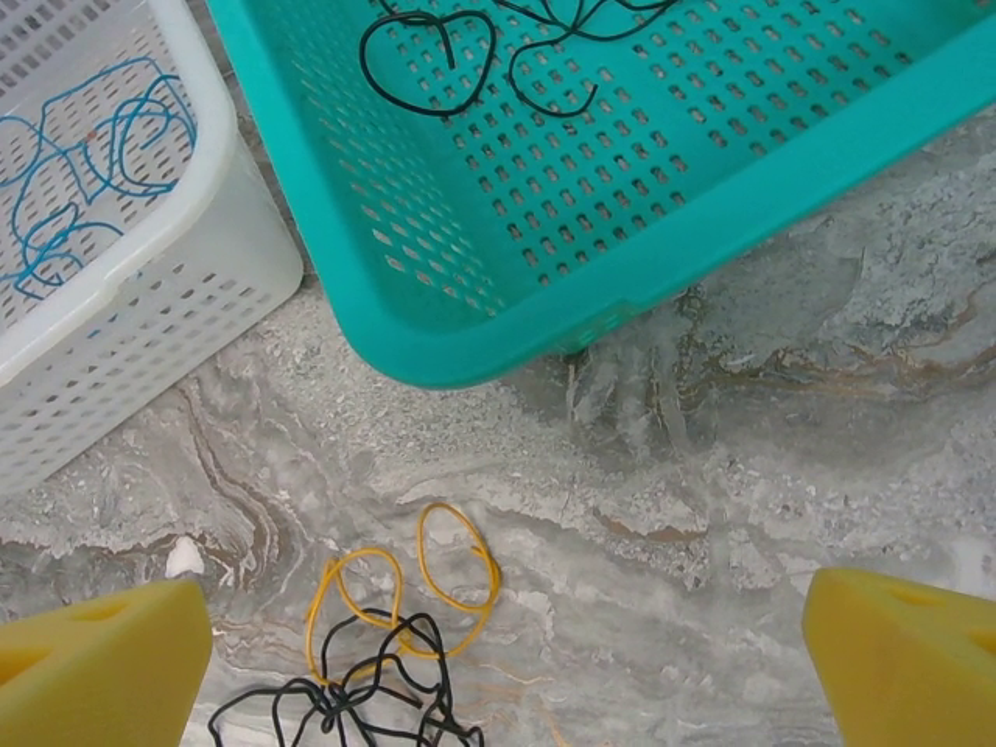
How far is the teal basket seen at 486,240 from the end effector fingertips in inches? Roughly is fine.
Distance is 8 inches.
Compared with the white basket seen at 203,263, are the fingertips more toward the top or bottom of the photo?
The fingertips are nearer the bottom of the photo than the white basket seen at 203,263.
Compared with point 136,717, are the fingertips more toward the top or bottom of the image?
The fingertips are closer to the top edge than point 136,717.
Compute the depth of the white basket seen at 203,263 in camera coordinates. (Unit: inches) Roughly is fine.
I'd say 9 inches.
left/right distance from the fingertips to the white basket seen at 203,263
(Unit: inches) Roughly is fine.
4 inches left or so.
